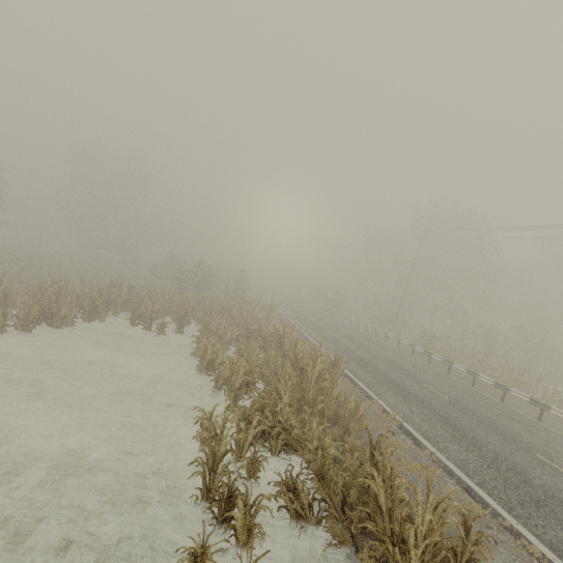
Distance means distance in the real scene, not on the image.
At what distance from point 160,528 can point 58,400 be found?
6.07 metres

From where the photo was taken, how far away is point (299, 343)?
1319 cm

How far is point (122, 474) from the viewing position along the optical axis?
24.1 ft

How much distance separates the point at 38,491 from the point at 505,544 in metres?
9.08

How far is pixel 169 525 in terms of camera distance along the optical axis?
616cm

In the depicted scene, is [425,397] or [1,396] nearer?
[1,396]

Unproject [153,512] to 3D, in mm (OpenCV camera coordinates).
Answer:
(-2489, 4552, 6402)

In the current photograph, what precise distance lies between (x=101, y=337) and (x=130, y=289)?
18.3ft

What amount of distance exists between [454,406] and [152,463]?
1122 cm

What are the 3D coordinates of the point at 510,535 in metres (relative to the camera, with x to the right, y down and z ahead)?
(4.58, 5.09, 6.17)

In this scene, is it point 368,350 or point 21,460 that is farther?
point 368,350

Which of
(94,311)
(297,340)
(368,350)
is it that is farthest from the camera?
(368,350)

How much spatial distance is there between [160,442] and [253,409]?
311 cm

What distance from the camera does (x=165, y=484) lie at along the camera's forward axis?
285 inches

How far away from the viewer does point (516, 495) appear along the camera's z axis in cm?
733

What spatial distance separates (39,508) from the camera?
6.09m

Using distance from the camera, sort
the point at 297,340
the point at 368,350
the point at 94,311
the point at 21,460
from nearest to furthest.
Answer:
the point at 21,460, the point at 297,340, the point at 94,311, the point at 368,350

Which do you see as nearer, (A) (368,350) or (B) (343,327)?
(A) (368,350)

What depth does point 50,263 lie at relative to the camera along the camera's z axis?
114ft
